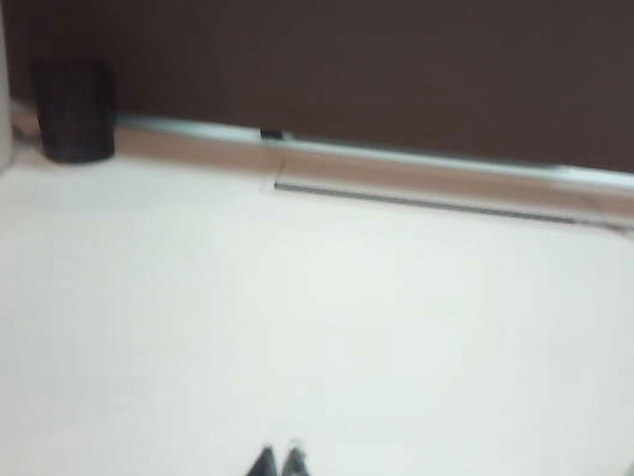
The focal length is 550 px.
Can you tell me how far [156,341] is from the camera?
33.9 centimetres

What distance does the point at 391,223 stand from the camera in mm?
519

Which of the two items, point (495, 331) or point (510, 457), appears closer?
point (510, 457)

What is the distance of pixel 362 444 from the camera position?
0.910ft

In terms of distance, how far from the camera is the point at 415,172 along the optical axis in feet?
2.11

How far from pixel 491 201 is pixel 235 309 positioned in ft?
1.09

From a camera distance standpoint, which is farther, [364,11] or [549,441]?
[364,11]

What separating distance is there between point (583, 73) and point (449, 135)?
15.2cm

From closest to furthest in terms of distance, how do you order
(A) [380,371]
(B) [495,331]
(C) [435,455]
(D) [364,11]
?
(C) [435,455] < (A) [380,371] < (B) [495,331] < (D) [364,11]

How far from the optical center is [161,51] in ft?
2.10

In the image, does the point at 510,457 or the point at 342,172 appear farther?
the point at 342,172

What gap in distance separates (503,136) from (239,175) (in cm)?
30.8

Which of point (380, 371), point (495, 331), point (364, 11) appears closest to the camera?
point (380, 371)

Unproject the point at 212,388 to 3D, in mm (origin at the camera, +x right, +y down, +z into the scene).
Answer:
(-58, 84, 307)

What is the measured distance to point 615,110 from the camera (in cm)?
60.2

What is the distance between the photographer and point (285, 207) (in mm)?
528

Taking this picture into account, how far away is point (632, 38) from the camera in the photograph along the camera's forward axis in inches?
22.05

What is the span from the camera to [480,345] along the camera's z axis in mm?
364

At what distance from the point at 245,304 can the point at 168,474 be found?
0.461 feet

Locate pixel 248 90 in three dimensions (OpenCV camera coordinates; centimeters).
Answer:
(-7.9, -17.2, 65.2)

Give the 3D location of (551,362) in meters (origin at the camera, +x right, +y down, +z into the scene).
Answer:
(0.154, 0.081, 0.356)

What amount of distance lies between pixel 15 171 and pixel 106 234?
0.17 m

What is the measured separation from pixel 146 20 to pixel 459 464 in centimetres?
55.8
